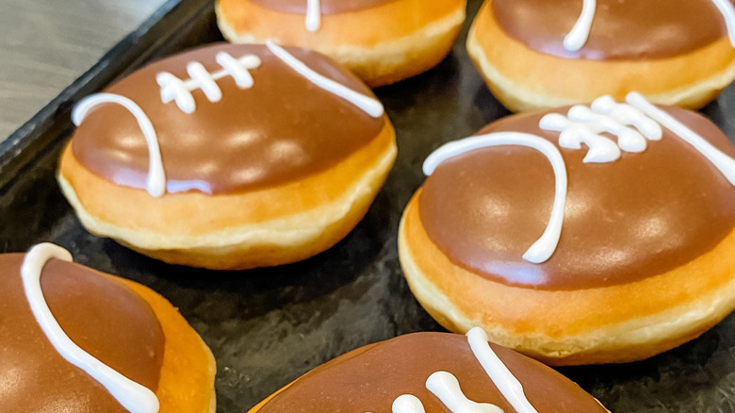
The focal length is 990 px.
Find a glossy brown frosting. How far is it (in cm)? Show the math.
Location: (228, 126)
Edges: (73, 143), (386, 118)
Size in pixels = √((386 − 73)² + (143 − 118)²) = 314 px
Real size ≈ 8.9 cm
Distance from the camera = focal length × real size ÷ size in pixels = 990 × 8.9 ÷ 314 = 28.1 cm
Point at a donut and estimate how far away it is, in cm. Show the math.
Location: (230, 156)
Edges: (57, 173), (394, 142)
Size in pixels = √((394 − 57)² + (173 − 142)²) = 338 px
Real size ≈ 9.6 cm
Distance from the camera = focal length × real size ÷ size in pixels = 990 × 9.6 ÷ 338 = 28.1 cm
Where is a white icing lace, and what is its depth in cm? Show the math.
Location: (206, 80)
Edges: (161, 94), (260, 62)
Size in pixels = √((260 − 161)² + (94 − 62)²) = 104 px
Real size ≈ 3.0 cm
Distance from the camera = focal length × real size ÷ size in pixels = 990 × 3.0 ÷ 104 = 28.6 cm
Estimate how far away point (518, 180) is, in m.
0.26
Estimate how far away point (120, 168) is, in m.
0.28
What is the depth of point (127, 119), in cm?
28.5
